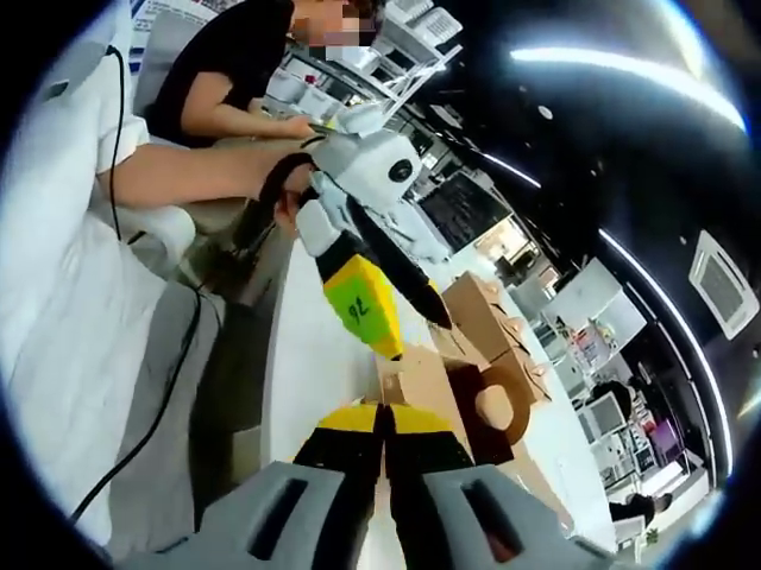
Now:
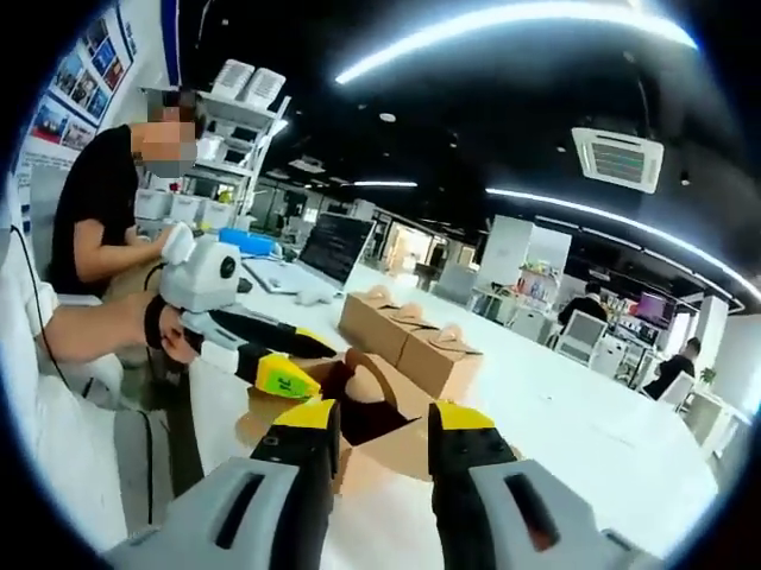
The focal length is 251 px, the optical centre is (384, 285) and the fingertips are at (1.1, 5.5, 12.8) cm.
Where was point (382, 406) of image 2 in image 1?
[497, 434]
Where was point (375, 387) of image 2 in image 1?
[504, 414]
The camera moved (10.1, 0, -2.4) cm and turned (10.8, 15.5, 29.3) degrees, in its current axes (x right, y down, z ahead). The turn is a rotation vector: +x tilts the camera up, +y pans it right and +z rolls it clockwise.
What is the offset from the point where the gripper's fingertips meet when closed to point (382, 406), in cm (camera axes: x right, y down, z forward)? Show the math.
Same point in image 1: (497, 434)
Lens distortion: too large to triangulate
Estimated depth ≈ 18.0 cm
Right of the camera ≈ -0.1 cm
Down from the camera ≈ 9.5 cm
Offset = (right, down, depth) - fingertips = (-0.1, 9.5, 18.0) - (1.1, 5.5, 12.8) = (-1.2, 4.0, 5.2) cm
Between the fingers? no
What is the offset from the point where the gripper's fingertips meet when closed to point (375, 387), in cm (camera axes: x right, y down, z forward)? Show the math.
Same point in image 1: (504, 414)
Lens distortion: too large to triangulate
Estimated depth ≈ 18.8 cm
Right of the camera ≈ -0.7 cm
Down from the camera ≈ 8.1 cm
Offset = (right, down, depth) - fingertips = (-0.7, 8.1, 18.8) - (1.1, 5.5, 12.8) = (-1.8, 2.6, 6.0) cm
Between the fingers? no
